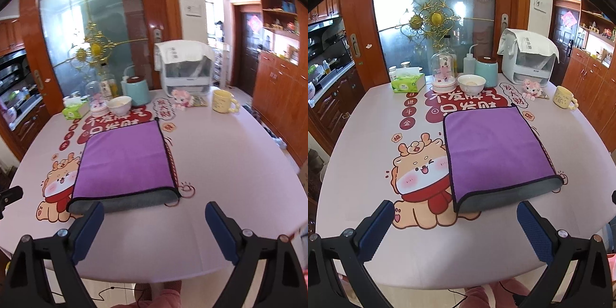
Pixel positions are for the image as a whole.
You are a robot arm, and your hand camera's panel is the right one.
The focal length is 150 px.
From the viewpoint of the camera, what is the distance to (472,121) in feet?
1.508

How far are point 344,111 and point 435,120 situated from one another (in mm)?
1534

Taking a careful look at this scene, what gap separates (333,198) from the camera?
285 millimetres

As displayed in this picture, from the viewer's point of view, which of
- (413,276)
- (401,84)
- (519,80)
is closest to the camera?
(413,276)

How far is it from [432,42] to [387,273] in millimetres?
927

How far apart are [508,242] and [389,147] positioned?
0.400 m

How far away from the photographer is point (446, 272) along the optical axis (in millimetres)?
215

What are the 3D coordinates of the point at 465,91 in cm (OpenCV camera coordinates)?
(1.7, -24.7, 53.6)

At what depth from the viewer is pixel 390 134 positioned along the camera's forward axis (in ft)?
1.412

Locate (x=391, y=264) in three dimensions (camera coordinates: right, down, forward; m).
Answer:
(-0.147, 0.231, 0.213)

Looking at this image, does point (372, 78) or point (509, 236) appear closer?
point (509, 236)

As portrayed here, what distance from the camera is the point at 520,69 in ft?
1.872

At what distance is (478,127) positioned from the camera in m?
0.444

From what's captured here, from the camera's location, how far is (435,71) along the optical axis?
1.733ft

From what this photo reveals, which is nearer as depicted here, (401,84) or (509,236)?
(509,236)

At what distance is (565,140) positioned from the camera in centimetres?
43.5

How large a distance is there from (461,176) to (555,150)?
1.045 feet
